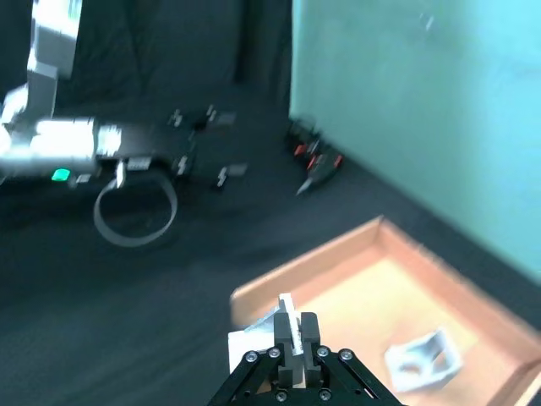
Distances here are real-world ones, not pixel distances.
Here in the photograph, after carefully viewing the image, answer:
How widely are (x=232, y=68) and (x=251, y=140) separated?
1.238 ft

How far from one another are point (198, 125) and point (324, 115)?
2.362ft

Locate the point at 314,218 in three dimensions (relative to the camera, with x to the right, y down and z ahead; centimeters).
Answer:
(6.1, 2.0, 45.0)

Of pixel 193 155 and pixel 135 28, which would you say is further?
pixel 135 28

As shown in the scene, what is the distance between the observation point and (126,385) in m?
0.272

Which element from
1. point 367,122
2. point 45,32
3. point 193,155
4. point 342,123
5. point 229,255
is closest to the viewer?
point 45,32

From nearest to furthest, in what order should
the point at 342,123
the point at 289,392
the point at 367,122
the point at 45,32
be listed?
the point at 289,392 < the point at 45,32 < the point at 367,122 < the point at 342,123

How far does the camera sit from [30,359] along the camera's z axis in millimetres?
282

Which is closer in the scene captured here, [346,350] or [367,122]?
[346,350]

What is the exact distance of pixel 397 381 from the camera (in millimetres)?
287

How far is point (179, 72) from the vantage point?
833mm

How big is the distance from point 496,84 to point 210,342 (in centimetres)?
65.0

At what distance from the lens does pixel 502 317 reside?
30.4cm

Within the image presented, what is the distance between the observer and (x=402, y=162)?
83.6 centimetres

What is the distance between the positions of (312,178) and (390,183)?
0.131 m

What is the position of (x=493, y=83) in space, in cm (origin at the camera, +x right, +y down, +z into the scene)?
(40.9, -22.0, 60.3)

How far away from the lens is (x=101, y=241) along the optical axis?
39.0cm

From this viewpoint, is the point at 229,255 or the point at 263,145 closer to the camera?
the point at 229,255

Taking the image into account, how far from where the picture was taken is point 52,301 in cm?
32.5

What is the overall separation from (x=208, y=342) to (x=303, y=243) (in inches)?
6.56

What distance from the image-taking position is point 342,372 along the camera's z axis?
0.124 metres

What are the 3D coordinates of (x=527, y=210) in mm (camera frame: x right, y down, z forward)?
(485, 12, 620)

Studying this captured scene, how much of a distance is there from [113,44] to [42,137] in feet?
1.775
